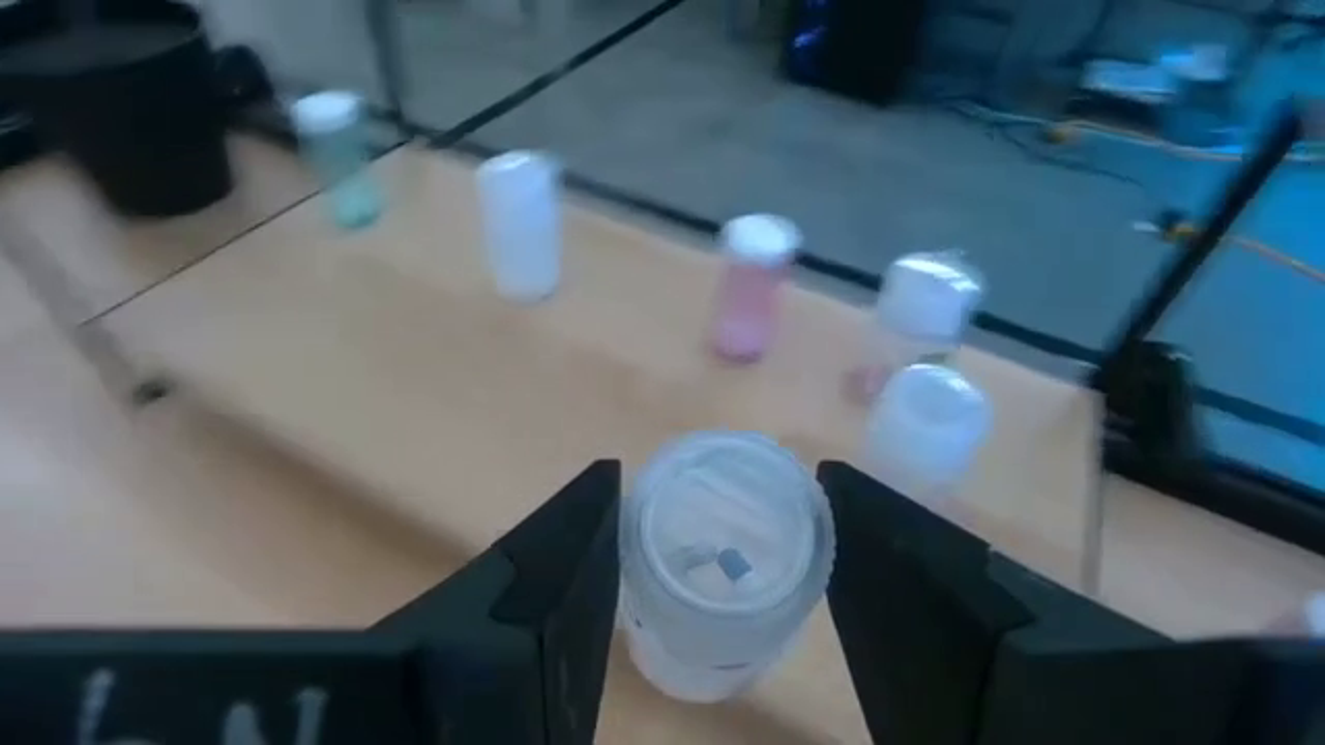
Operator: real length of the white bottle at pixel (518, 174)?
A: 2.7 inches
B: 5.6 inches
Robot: A: 2.7 inches
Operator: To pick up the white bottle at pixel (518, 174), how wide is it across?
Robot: 1.4 inches
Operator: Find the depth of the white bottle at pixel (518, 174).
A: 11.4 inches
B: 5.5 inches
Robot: A: 11.4 inches
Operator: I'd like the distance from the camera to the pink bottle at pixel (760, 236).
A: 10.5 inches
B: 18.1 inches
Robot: A: 10.5 inches
